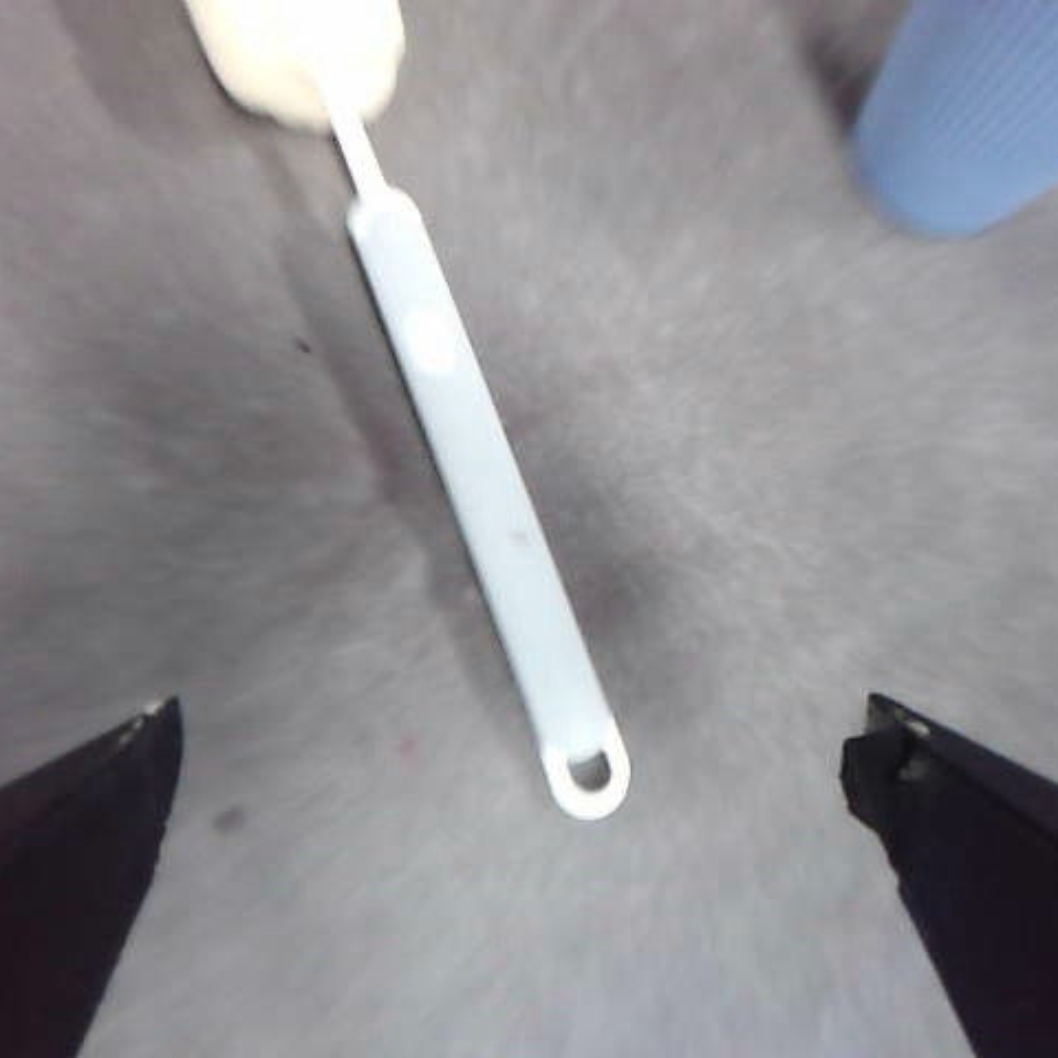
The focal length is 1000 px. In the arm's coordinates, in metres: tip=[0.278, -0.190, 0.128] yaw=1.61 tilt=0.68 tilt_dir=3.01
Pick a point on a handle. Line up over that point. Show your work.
Handle: at (519, 578)
Where the gripper would land: (462, 813)
Gap right in the image ≈ 0.012 m
Gap up in the image ≈ 0.054 m
Image right, in the arm's axes = (cos(yaw), sin(yaw)) = (cos(1.61), sin(1.61)) = (-0.039, 0.999)
Image up, in the arm's axes = (-sin(yaw), cos(yaw)) = (-0.999, -0.039)
Move = gap right × image right + gap up × image up = 0.012 × (-0.039, 0.999) + 0.054 × (-0.999, -0.039) = (-0.054, 0.010) m
Goal = tip + move = (0.278, -0.190) + (-0.054, 0.010) = (0.224, -0.180) m
Length of the move = √((-0.054)² + 0.010²) = 0.055 m
Already lined up (within 0.02 m)? 0.055 ≥ 0.02, so no
